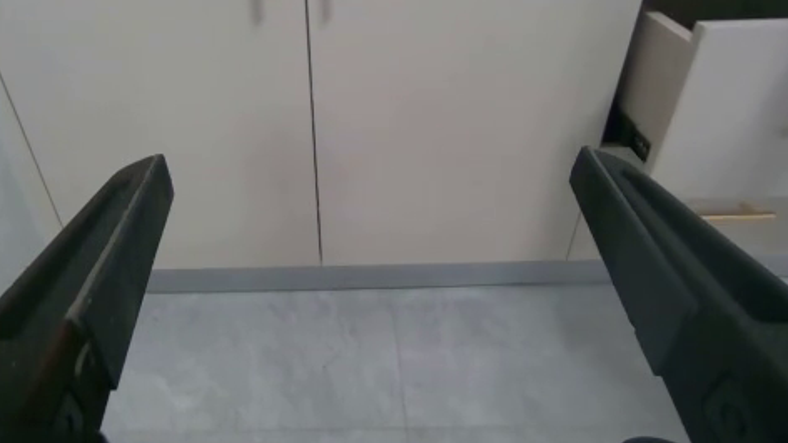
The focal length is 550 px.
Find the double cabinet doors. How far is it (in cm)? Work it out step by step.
Pixel: (301, 71)
Opposite edges: (4, 76), (616, 76)
Size in pixels = 616 - 4 = 612 px
Physical size ~ 80.5 cm
Distance from the camera = focal length * physical size / size in pixels = 550 * 80.5 / 612 = 72.3 cm
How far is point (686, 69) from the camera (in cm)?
61.2
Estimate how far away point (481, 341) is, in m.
0.929
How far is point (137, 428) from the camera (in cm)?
82.8
